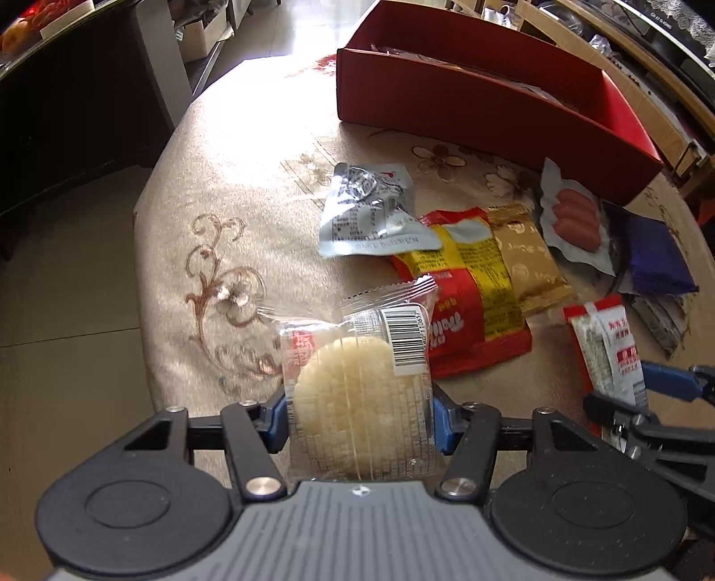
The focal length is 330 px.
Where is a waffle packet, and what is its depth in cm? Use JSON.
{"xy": [356, 376], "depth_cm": 11.8}
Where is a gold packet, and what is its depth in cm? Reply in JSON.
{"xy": [540, 285], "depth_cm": 18.1}
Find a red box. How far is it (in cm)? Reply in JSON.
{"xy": [599, 146], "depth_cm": 18.2}
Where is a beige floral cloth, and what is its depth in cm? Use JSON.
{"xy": [229, 206], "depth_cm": 19.7}
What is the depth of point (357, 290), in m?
0.181
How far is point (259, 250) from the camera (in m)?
0.187
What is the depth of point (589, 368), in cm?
15.0
